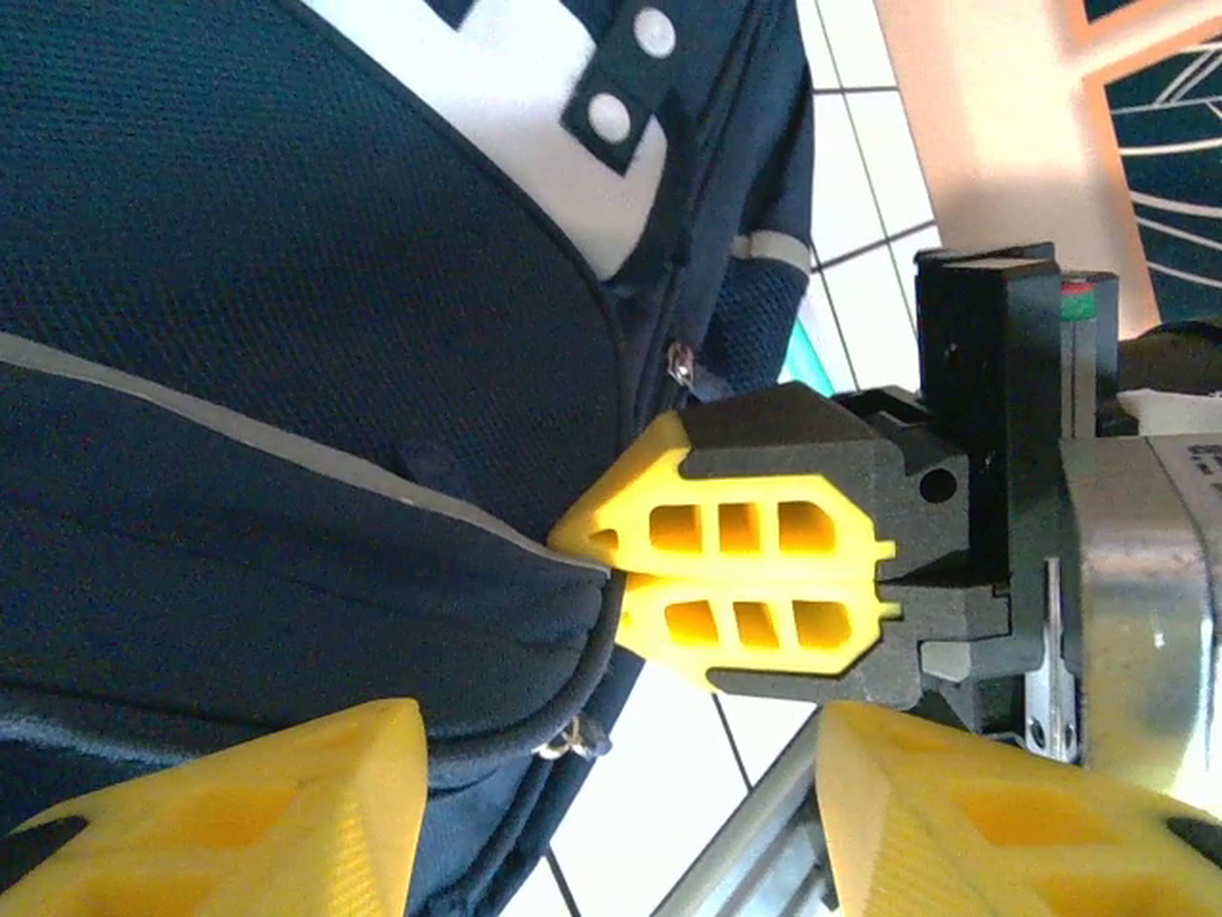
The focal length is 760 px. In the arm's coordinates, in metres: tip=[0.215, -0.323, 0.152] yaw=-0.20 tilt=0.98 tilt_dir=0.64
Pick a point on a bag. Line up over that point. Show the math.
Bag: pixel (205, 170)
Where the gripper would land: (437, 710)
Gap right in the image ~ -0.037 m
Gap up in the image ~ 0.095 m
Image right, in the arm's axes = (cos(yaw), sin(yaw)) = (cos(-0.20), sin(-0.20)) = (0.980, -0.199)
Image up, in the arm's axes = (-sin(yaw), cos(yaw)) = (0.199, 0.980)
Move = gap right * image right + gap up * image up = -0.037 * (0.980, -0.199) + 0.095 * (0.199, 0.980) = (-0.017, 0.100) m
Target = tip + move = (0.215, -0.323) + (-0.017, 0.100) = (0.198, -0.223) m
Length of the move = sqrt((-0.017)**2 + 0.100**2) = 0.101 m
Lined up already (within 0.02 m)? 0.101 >= 0.02, so no
